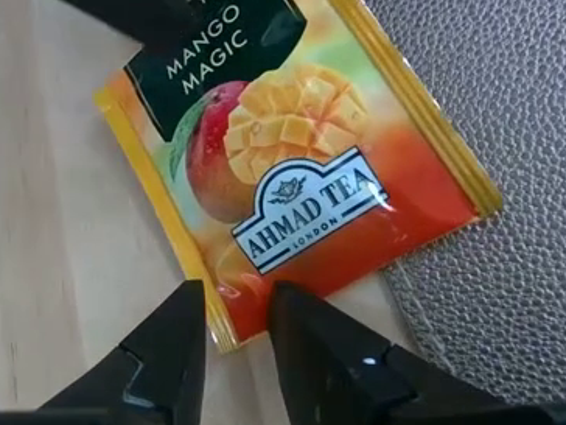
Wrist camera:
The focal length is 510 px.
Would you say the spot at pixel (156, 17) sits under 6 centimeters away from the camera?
No.
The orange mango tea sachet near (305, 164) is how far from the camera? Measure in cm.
Approximately 10.1 centimeters.
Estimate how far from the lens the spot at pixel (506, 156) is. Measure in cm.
I'd say 9.6 centimeters.
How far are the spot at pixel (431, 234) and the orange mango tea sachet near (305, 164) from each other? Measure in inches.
My estimate is 1.0 inches.
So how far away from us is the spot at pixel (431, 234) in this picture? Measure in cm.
Close to 9.6 centimeters.
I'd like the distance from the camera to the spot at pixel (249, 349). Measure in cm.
10.6 centimeters or so.
